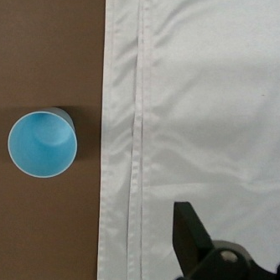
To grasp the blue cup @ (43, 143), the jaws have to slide left.
